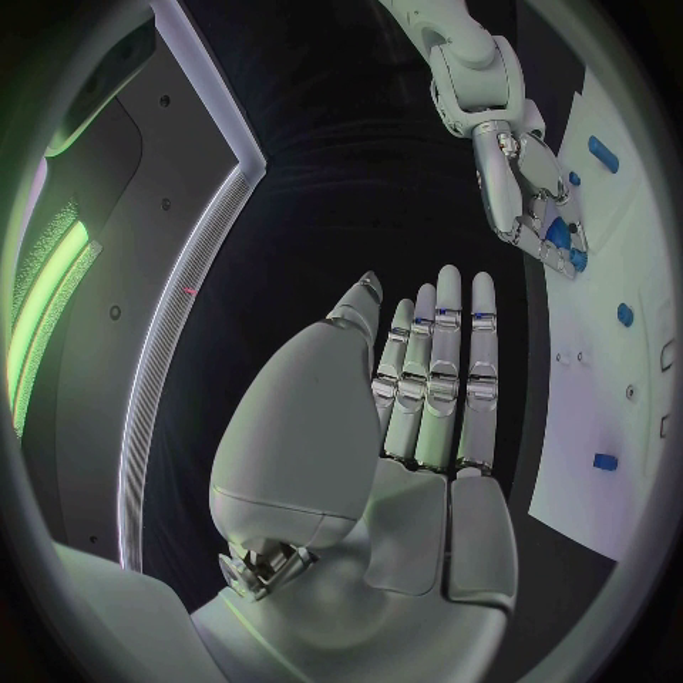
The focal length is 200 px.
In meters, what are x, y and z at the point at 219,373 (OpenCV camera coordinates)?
(-0.637, 0.127, 0.880)

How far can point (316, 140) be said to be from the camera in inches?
43.49

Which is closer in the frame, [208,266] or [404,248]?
[404,248]

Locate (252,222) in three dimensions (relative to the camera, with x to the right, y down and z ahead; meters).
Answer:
(-0.623, -0.653, 1.150)

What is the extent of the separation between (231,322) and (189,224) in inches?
28.46

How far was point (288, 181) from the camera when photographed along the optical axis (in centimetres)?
116.0

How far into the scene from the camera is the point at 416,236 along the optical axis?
2.440 feet

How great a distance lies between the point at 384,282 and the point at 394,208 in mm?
336

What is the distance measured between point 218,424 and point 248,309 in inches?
19.10

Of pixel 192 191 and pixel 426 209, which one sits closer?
pixel 426 209

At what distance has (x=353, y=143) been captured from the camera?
101.3 cm

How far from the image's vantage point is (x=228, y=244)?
1178 mm

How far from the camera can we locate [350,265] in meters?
0.801

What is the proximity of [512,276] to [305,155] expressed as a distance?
1.428m

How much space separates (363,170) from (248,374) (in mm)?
1066

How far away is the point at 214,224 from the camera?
1.122 meters

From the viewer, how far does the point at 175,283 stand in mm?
1012

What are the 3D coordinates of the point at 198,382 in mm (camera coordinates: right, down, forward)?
(-827, 180, 921)

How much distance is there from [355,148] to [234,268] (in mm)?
972

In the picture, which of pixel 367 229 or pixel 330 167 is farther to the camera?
pixel 330 167

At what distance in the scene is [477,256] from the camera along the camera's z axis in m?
0.643
